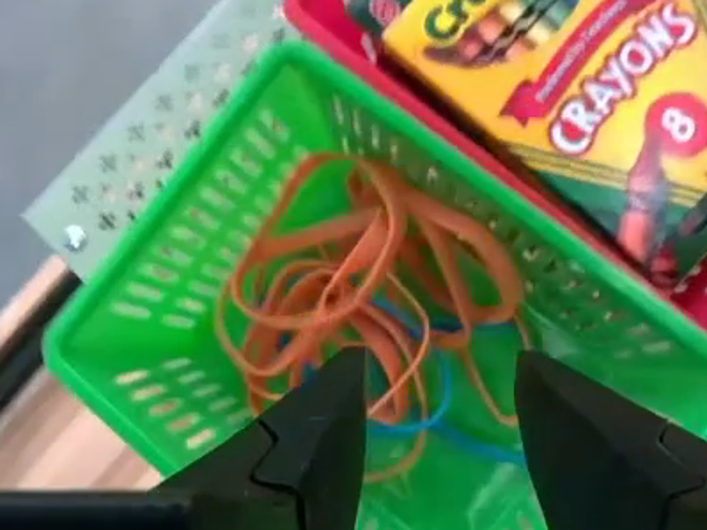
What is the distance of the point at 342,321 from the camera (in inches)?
7.32

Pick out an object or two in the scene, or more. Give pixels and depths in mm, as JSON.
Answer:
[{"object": "green basket", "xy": [190, 316], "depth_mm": 200}, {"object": "yellow-and-green crayon box", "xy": [599, 68], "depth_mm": 153}]

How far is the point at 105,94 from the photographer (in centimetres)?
147.1

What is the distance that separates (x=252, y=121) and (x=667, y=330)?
0.124 metres

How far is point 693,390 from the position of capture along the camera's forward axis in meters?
0.139

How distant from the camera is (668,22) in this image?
15.2 centimetres

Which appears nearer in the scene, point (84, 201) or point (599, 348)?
point (599, 348)

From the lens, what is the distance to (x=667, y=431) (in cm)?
6.9

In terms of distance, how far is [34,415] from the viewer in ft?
1.204

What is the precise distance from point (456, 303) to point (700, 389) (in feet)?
0.235

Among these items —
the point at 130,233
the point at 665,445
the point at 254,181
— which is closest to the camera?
the point at 665,445

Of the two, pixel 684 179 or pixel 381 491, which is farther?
pixel 381 491

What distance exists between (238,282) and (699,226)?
5.68 inches

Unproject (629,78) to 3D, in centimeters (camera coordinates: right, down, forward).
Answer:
(7.5, -5.0, 15.2)

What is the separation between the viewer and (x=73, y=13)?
1525 millimetres

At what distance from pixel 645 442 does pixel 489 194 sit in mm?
88

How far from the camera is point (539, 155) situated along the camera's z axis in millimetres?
154

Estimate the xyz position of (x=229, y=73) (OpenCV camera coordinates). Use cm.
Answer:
(-4.8, -7.4, 22.7)
